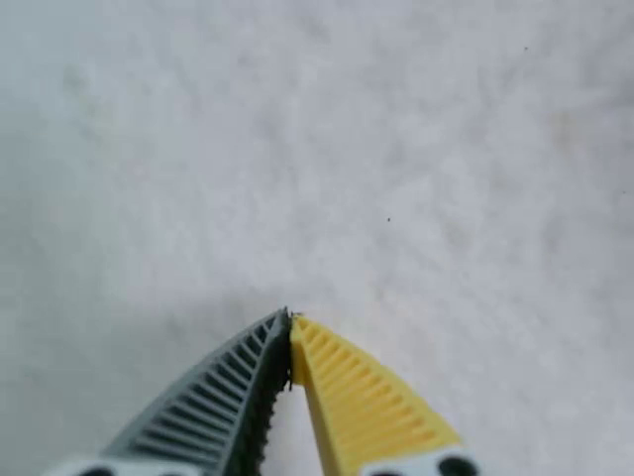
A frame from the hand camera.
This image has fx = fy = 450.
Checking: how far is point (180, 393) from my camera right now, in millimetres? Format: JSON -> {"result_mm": 91}
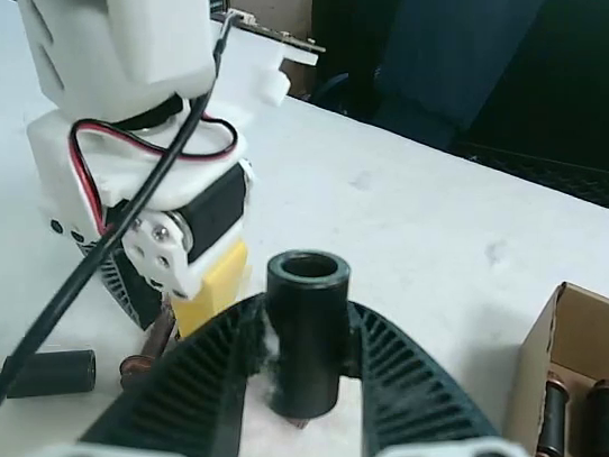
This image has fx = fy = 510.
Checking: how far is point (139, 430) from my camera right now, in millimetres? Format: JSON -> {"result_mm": 85}
